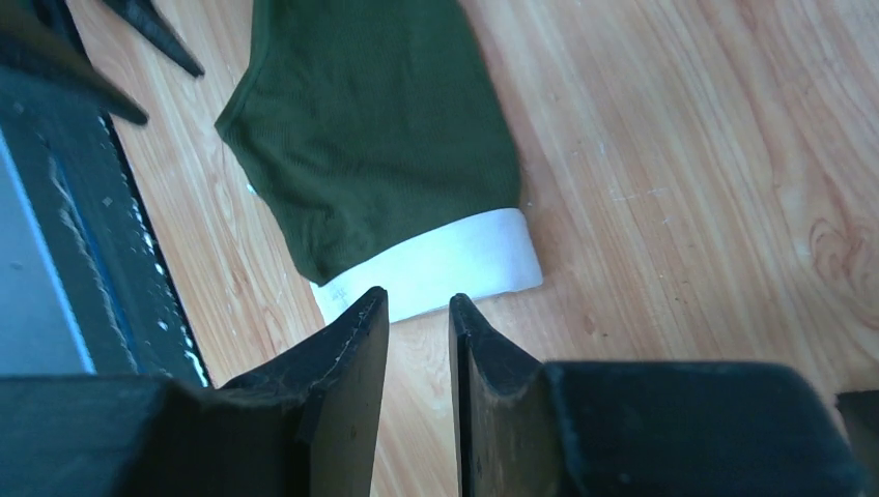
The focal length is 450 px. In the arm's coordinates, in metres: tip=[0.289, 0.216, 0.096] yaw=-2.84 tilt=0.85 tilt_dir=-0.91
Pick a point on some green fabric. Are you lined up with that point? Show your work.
Green fabric: at (361, 126)
Going straight down, the gripper lands at: (470, 274)
Offset right in the picture: about -0.066 m
Offset up in the picture: about 0.072 m
Picture right, in the arm's axes = (cos(yaw), sin(yaw)) = (cos(-2.84), sin(-2.84)) = (-0.955, -0.297)
Picture up, in the arm's axes = (-sin(yaw), cos(yaw)) = (0.297, -0.955)
Move = offset right * picture right + offset up * picture up = -0.066 * (-0.955, -0.297) + 0.072 * (0.297, -0.955) = (0.084, -0.049) m
Target = tip + move = (0.289, 0.216) + (0.084, -0.049) = (0.373, 0.167) m
Distance to move = sqrt(0.084^2 + (-0.049)^2) = 0.097 m
Lined up (within 0.02 m)? 0.097 >= 0.02, so no
